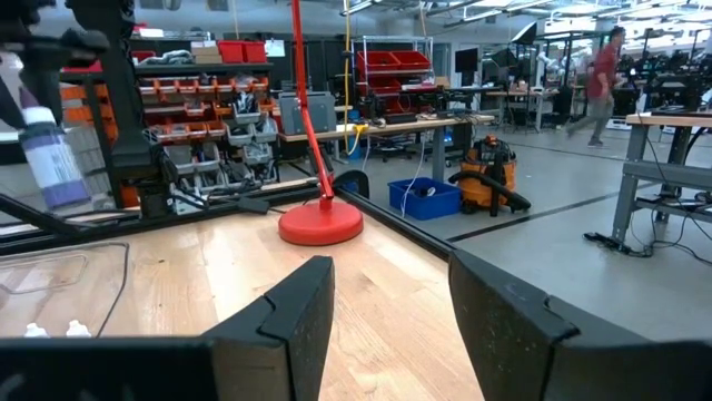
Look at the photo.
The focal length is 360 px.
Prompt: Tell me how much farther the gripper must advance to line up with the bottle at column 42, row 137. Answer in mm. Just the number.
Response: 230

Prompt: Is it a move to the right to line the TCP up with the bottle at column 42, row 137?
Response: no

